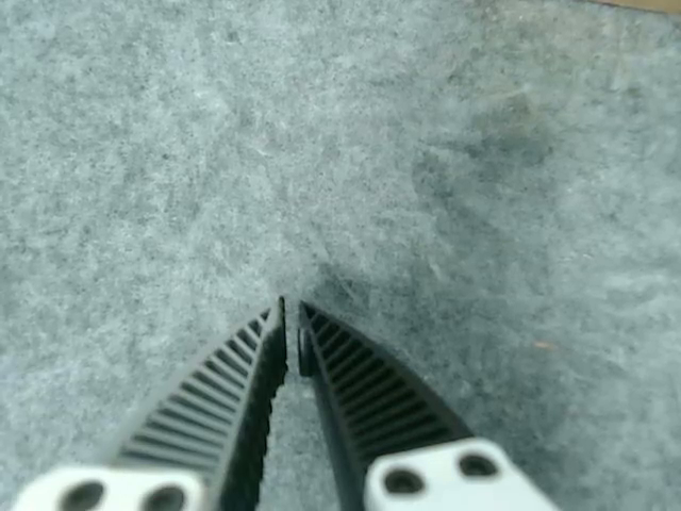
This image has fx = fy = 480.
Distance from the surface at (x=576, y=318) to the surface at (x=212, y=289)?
They're about 4.5 in apart.
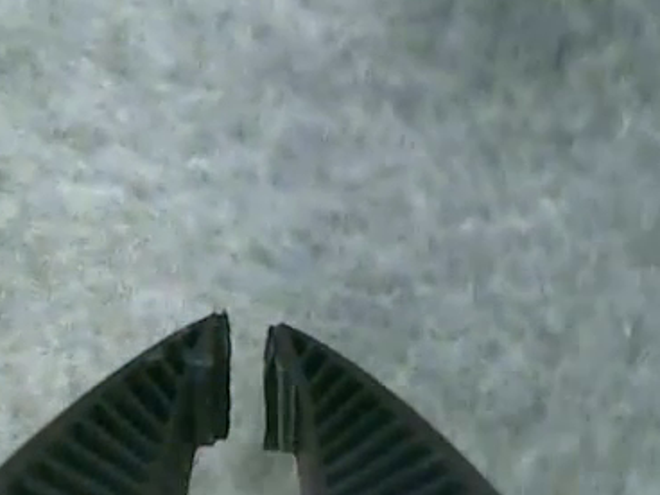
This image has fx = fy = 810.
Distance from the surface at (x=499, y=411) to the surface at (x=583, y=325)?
They're about 1.2 in apart.
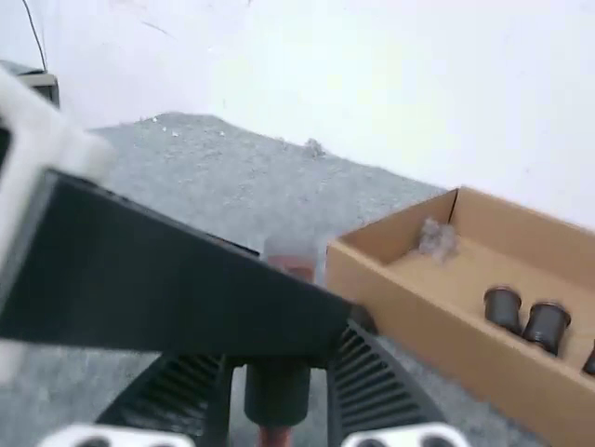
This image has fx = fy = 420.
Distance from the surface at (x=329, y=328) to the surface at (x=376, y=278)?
They're about 4.6 in apart.
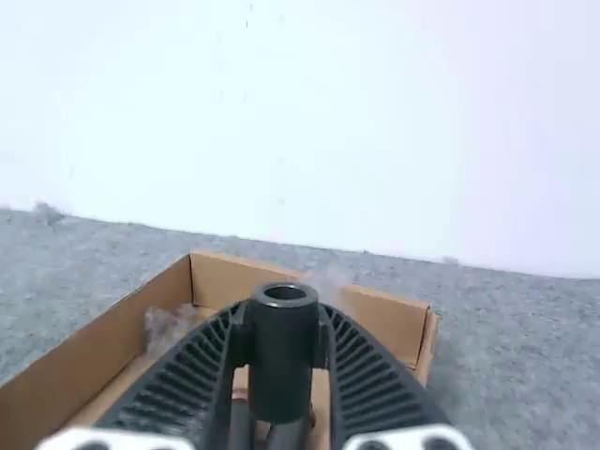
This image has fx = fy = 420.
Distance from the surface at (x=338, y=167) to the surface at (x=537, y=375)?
They're about 7.7 in apart.
